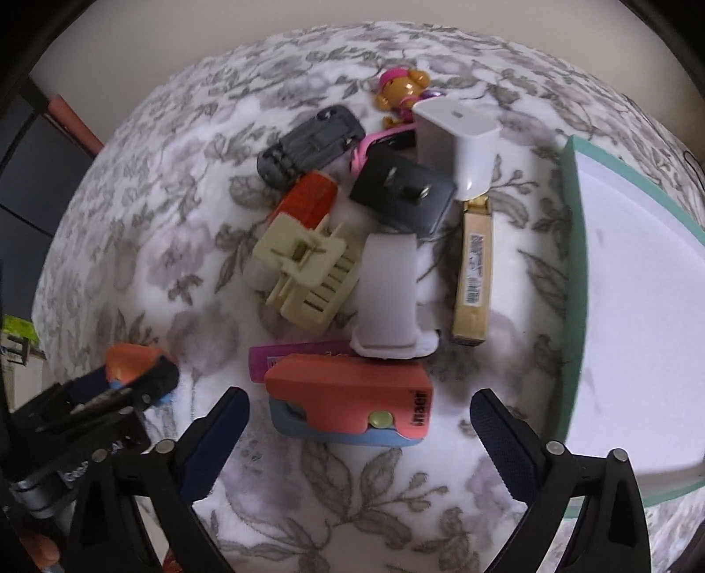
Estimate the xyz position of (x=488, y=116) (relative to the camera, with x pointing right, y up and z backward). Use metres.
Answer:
(0.109, 0.161, -0.163)

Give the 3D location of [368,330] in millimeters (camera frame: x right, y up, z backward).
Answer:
(4, -7, -92)

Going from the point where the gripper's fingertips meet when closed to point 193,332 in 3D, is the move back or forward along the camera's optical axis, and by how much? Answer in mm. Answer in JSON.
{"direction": "forward", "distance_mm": 26}

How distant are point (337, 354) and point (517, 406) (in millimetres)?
97

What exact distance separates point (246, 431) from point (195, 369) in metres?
0.053

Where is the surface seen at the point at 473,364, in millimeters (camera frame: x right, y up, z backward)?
(58, -27, -126)

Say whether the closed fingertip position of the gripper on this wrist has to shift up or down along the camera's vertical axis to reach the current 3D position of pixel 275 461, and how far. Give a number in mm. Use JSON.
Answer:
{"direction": "down", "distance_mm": 46}

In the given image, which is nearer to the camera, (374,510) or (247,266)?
(374,510)

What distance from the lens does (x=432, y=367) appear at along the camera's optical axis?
0.129m

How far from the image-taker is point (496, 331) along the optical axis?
128 mm

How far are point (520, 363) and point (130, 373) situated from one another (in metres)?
0.241

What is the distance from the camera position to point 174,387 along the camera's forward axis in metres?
0.139

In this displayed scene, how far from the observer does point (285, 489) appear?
0.122m

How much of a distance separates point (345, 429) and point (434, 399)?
4.7 cm

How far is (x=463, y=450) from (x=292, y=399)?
87 millimetres

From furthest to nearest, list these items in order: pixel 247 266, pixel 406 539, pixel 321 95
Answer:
pixel 321 95, pixel 247 266, pixel 406 539

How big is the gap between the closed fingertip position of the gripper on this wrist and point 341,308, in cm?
4.1

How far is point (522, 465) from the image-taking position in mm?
62

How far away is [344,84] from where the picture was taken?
197 millimetres

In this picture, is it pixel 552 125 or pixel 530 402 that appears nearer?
pixel 530 402

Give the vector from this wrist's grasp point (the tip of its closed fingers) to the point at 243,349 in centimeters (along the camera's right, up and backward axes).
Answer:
(-6.7, 1.4, -1.7)

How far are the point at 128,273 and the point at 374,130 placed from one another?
24.9cm

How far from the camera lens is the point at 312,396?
0.106m

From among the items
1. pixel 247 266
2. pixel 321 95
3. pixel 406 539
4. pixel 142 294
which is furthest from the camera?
pixel 321 95

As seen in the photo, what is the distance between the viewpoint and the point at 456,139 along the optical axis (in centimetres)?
9.4

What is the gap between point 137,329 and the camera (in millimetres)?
166
